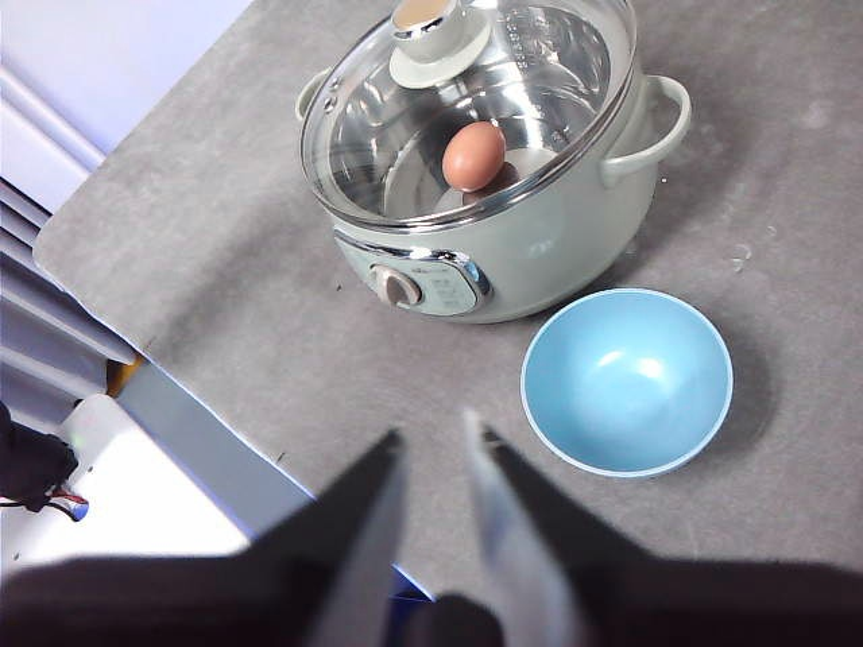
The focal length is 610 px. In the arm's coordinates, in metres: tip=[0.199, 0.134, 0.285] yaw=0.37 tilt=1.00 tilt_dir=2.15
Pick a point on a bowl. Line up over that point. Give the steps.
Bowl: pixel (627, 376)
Where the gripper would land: (589, 625)
Offset right in the picture ≈ 0.046 m
Offset up in the picture ≈ 0.144 m
Picture right, in the arm's axes = (cos(yaw), sin(yaw)) = (cos(0.37), sin(0.37)) = (0.932, 0.362)
Picture up, in the arm's axes = (-sin(yaw), cos(yaw)) = (-0.362, 0.932)
Move = offset right * picture right + offset up * picture up = 0.046 * (0.932, 0.362) + 0.144 * (-0.362, 0.932) = (-0.009, 0.151) m
New position = tip + move = (0.199, 0.134) + (-0.009, 0.151) = (0.190, 0.285) m
Distance to move = sqrt((-0.009)^2 + 0.151^2) = 0.151 m
Lined up to begin with (within 0.02 m)? 0.151 >= 0.02, so no
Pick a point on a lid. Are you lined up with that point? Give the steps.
Lid: pixel (537, 68)
Where the gripper would land: (589, 625)
Offset right in the picture ≈ 0.022 m (as if seen from straight overhead; perspective puts the point's pixel left of the landing spot)
Offset up in the picture ≈ 0.372 m
Picture right, in the arm's axes = (cos(yaw), sin(yaw)) = (cos(0.37), sin(0.37)) = (0.932, 0.362)
Picture up, in the arm's axes = (-sin(yaw), cos(yaw)) = (-0.362, 0.932)
Move = offset right * picture right + offset up * picture up = 0.022 * (0.932, 0.362) + 0.372 * (-0.362, 0.932) = (-0.114, 0.355) m
New position = tip + move = (0.199, 0.134) + (-0.114, 0.355) = (0.085, 0.489) m
Distance to move = sqrt((-0.114)^2 + 0.355^2) = 0.373 m
Lined up (within 0.02 m)? 0.373 >= 0.02, so no
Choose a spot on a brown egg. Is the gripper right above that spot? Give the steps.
Brown egg: pixel (475, 151)
Where the gripper would land: (589, 625)
Offset right in the picture ≈ -0.031 m
Offset up in the picture ≈ 0.306 m
Picture right, in the arm's axes = (cos(yaw), sin(yaw)) = (cos(0.37), sin(0.37)) = (0.932, 0.362)
Picture up, in the arm's axes = (-sin(yaw), cos(yaw)) = (-0.362, 0.932)
Move = offset right * picture right + offset up * picture up = -0.031 * (0.932, 0.362) + 0.306 * (-0.362, 0.932) = (-0.140, 0.274) m
New position = tip + move = (0.199, 0.134) + (-0.140, 0.274) = (0.059, 0.408) m
Distance to move = sqrt((-0.140)^2 + 0.274^2) = 0.308 m
Lined up (within 0.02 m)? 0.308 >= 0.02, so no
